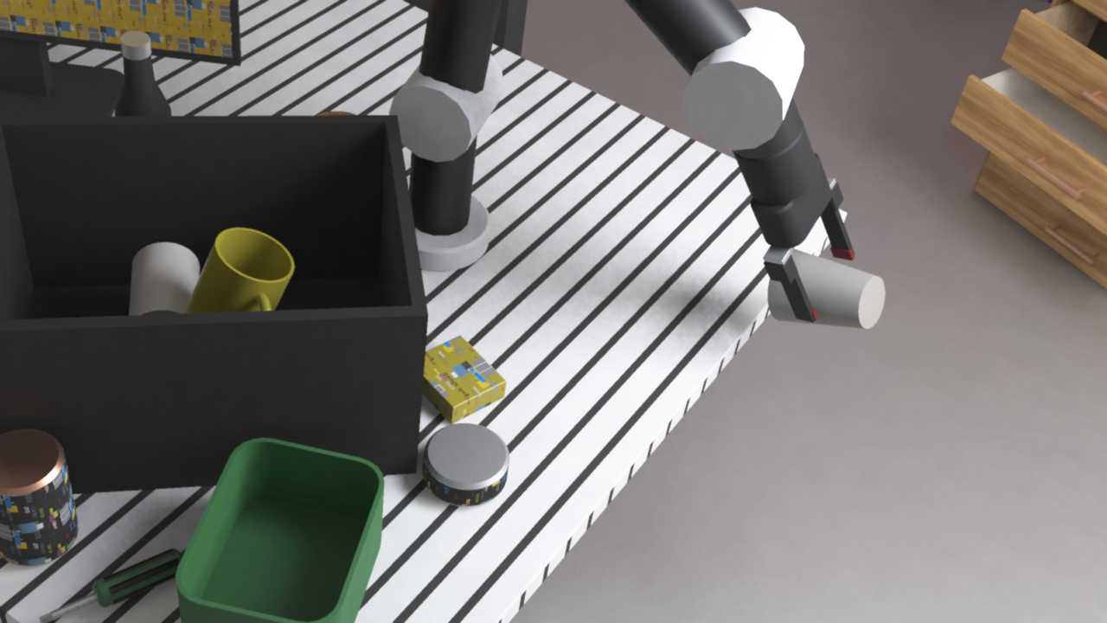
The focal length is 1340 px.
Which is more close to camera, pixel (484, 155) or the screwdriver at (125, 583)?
screwdriver at (125, 583)

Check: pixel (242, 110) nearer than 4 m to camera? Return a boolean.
True

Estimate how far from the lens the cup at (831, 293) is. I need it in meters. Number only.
1.43

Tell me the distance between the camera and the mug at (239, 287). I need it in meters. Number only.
1.25

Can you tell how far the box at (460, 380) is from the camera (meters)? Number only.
1.40

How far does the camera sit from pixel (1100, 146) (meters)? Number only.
2.58

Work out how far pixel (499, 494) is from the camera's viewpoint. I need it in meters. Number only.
1.34

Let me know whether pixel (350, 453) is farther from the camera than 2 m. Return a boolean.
False

